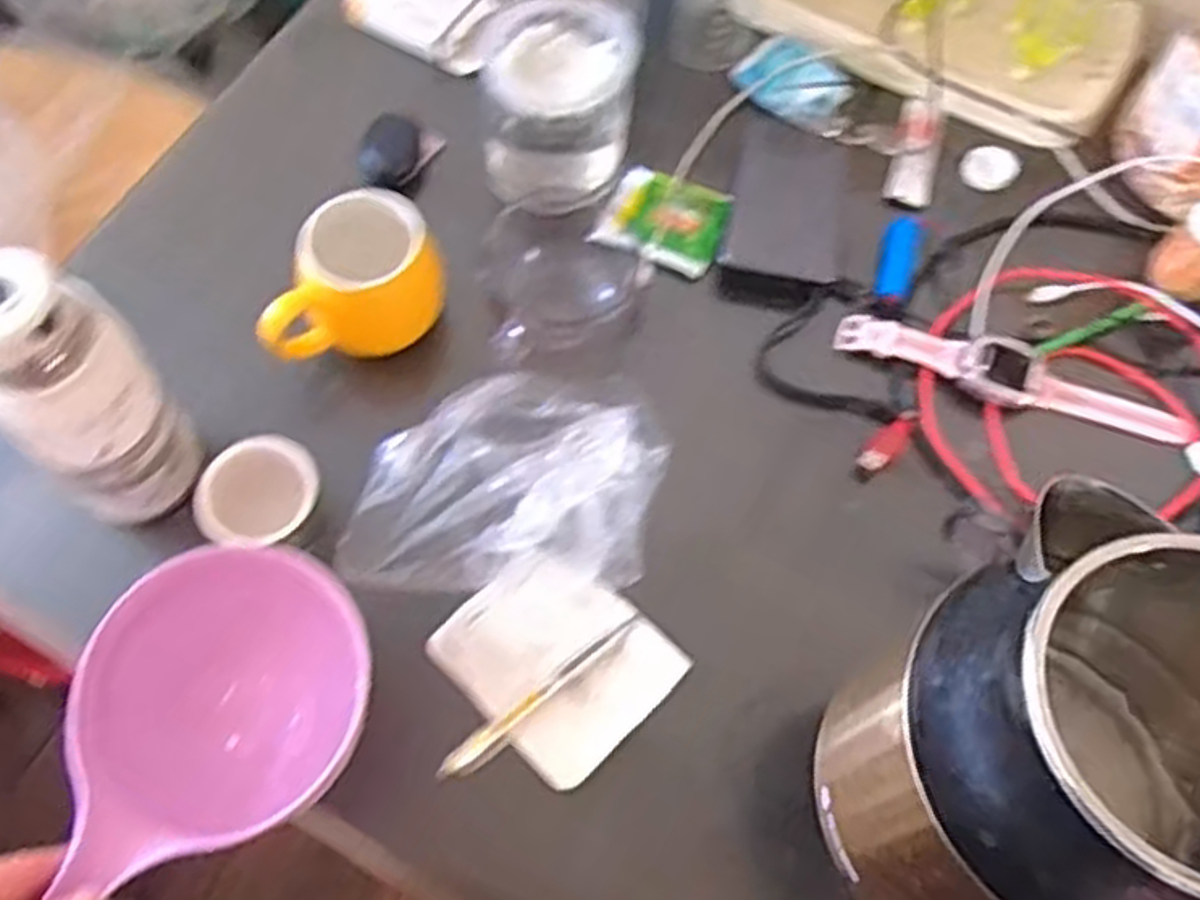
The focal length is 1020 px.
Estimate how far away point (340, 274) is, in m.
0.667
